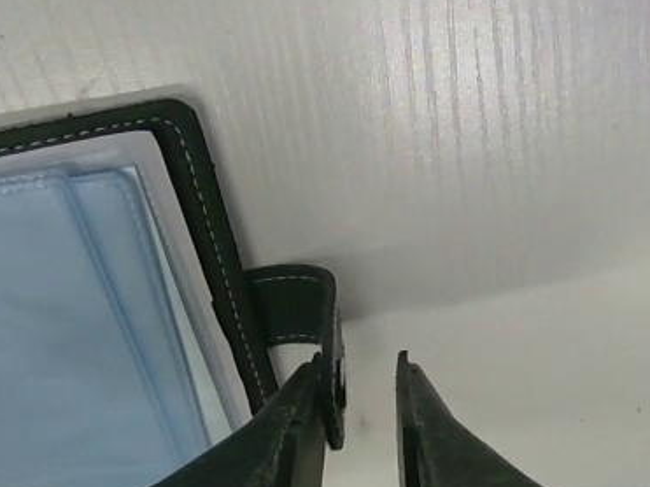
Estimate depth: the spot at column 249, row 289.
around 156 mm
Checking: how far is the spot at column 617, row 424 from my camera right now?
around 188 mm
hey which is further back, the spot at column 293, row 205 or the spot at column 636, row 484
the spot at column 636, row 484
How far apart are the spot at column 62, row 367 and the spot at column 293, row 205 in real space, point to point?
around 62 mm
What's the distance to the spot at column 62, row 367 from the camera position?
around 154 mm
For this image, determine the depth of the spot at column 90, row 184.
around 135 mm
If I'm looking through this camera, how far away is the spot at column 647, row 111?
around 143 mm
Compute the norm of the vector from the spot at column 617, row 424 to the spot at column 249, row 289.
around 113 mm
